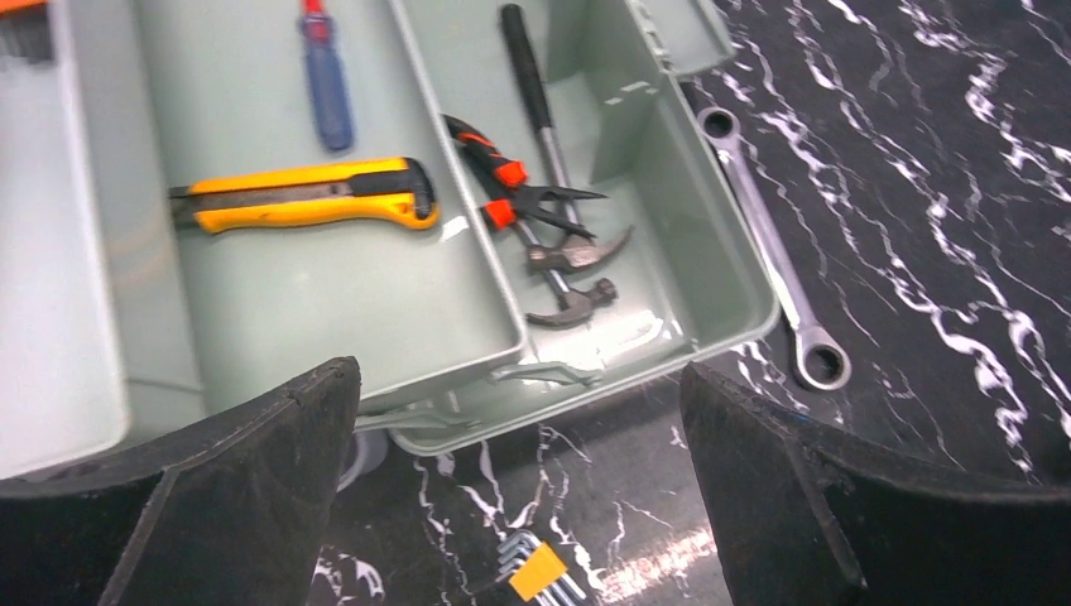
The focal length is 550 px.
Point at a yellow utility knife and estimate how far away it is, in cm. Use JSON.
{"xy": [373, 188], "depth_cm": 27.1}
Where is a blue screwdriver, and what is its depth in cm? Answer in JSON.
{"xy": [317, 25], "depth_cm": 30.4}
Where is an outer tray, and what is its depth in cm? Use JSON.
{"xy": [373, 291], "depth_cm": 27.5}
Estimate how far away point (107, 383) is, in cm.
16.0
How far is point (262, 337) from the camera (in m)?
0.270
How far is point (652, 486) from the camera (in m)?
0.366
